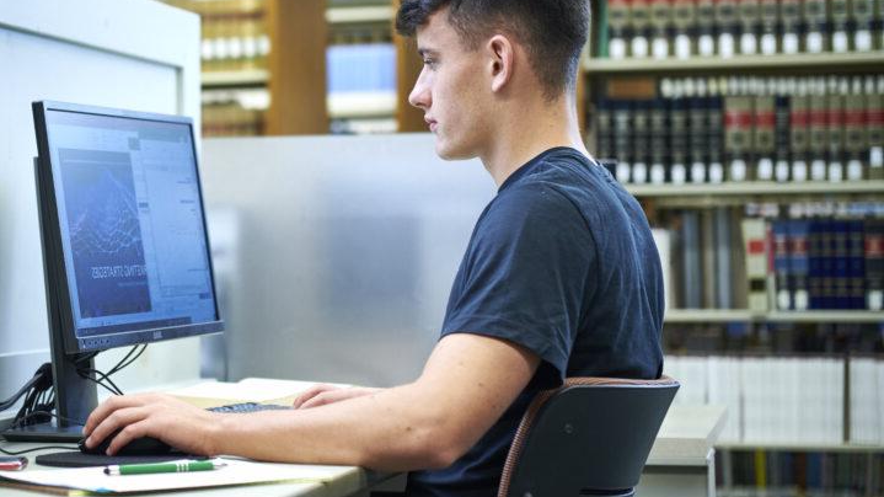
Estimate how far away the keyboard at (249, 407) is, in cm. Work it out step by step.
Edges: (207, 410), (287, 405)
Real size across the view ≈ 10.4 cm
Size in the image = √((287 − 207)² + (410 − 405)²) = 80 px
Focal length ≈ 1350 px
Distance = focal length × real size ÷ size in the image = 1350 × 10.4 ÷ 80 = 175.5 cm
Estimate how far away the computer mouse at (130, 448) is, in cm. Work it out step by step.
Edges: (79, 446), (172, 446)
Real size across the view ≈ 9.9 cm
Size in the image = 172 − 79 = 93 px
Distance = focal length × real size ÷ size in the image = 1350 × 9.9 ÷ 93 = 143.7 cm
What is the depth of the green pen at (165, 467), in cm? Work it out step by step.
Edges: (104, 470), (226, 464)
Real size across the view ≈ 11.9 cm
Size in the image = √((226 − 104)² + (470 − 464)²) = 122 px
Distance = focal length × real size ÷ size in the image = 1350 × 11.9 ÷ 122 = 131.7 cm
